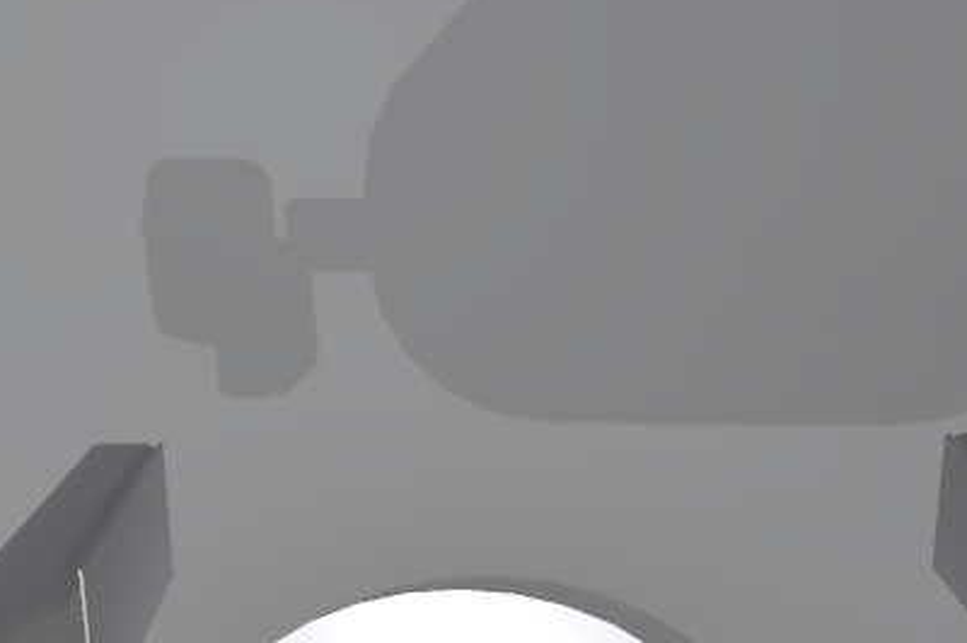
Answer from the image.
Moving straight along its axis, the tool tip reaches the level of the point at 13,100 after 1.2 in.
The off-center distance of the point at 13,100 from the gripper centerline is 2.8 in left.
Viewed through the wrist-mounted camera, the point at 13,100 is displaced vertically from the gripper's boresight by 1.7 in up.
